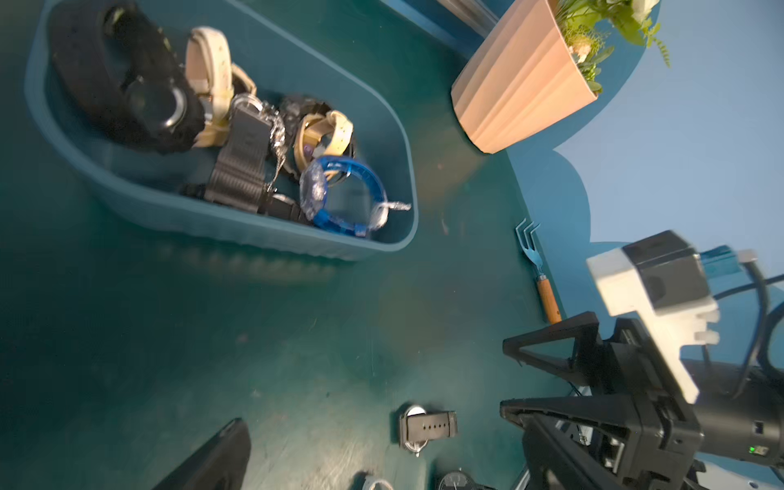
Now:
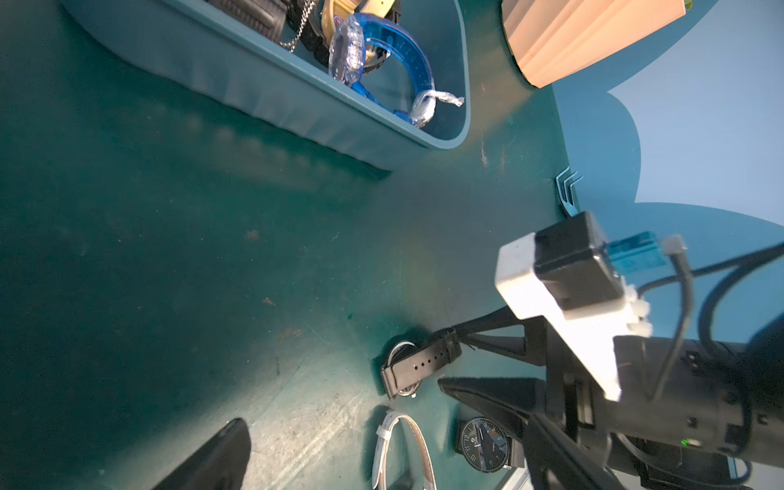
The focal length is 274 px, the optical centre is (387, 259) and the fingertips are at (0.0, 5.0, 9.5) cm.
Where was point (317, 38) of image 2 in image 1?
[290, 173]
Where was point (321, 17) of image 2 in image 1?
[294, 150]
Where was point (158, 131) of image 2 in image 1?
[165, 269]
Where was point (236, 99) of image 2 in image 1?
[226, 238]
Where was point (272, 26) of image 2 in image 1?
[253, 194]
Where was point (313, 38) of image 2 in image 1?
[288, 173]
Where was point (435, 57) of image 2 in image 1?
[388, 168]
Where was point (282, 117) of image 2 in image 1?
[264, 244]
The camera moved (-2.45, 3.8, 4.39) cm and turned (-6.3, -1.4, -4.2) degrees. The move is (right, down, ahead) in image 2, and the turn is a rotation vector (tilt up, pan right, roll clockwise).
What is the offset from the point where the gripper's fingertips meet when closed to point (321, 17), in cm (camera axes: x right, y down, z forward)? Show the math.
Match in image 1: (294, 150)
Lens distortion: small
Without the rotation = (294, 150) rotated by (6.3, 1.4, 4.2) degrees = (306, 108)
Shift in y = 108 - 17 = 91 px
Pixels from centre = 108 - 259 = -151 px
Depth = (focal length × move down - pixels from centre × move ahead) / shift = (274 × 3.8 - (-151) × 4.39) / 91 = (1041.2 - (-662.89)) / 91 = 1704.09 / 91 = 18.7 cm
Right of the camera ≈ -4.5 cm
Down from the camera ≈ -15.5 cm
From the fingertips = (right, down, depth) - fingertips = (-4.5, -15.5, 18.7) - (0.0, 5.0, 9.5) = (-4.5, -20.5, 9.2) cm
Between the fingers? no
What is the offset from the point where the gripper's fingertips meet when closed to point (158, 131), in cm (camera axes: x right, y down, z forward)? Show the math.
Match in image 1: (165, 269)
Lens distortion: small, but non-square pixels can throw off triangulation
Depth ≈ 14.2 cm
Right of the camera ≈ -11.9 cm
Down from the camera ≈ -6.3 cm
From the fingertips = (right, down, depth) - fingertips = (-11.9, -6.3, 14.2) - (0.0, 5.0, 9.5) = (-11.9, -11.3, 4.7) cm
Between the fingers? no
